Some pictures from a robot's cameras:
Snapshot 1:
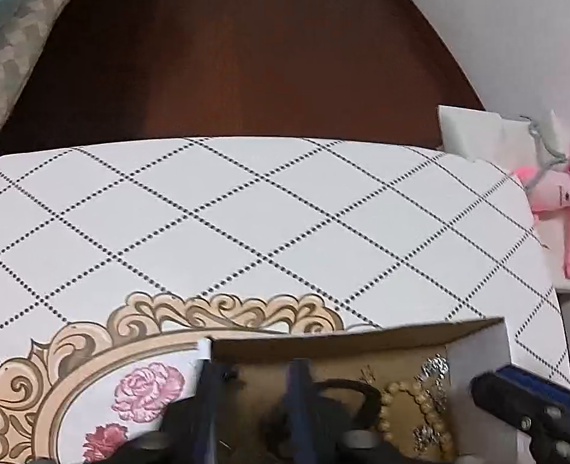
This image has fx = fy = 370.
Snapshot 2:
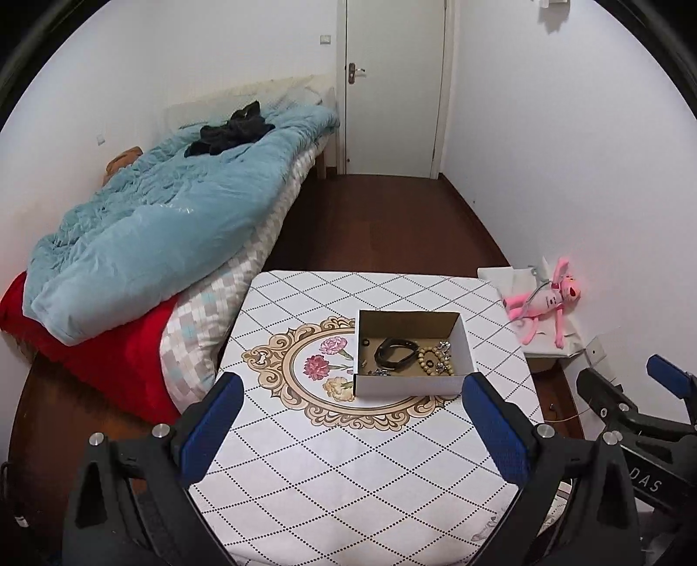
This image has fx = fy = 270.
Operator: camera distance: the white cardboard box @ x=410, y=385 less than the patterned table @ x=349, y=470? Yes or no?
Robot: no
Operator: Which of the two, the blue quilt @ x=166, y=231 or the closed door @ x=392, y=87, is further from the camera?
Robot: the closed door
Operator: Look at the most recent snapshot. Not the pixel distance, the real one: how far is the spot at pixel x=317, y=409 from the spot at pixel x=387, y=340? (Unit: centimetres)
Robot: 15.6 cm
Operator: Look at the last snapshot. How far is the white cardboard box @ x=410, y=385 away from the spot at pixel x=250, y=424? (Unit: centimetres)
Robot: 24.3 cm
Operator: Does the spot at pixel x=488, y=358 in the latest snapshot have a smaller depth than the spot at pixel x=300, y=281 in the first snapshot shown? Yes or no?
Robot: no
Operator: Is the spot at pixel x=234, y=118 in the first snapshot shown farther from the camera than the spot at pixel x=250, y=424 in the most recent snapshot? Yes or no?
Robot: yes
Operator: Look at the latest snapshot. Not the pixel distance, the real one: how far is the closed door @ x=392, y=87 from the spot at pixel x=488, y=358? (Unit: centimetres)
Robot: 213.5 cm
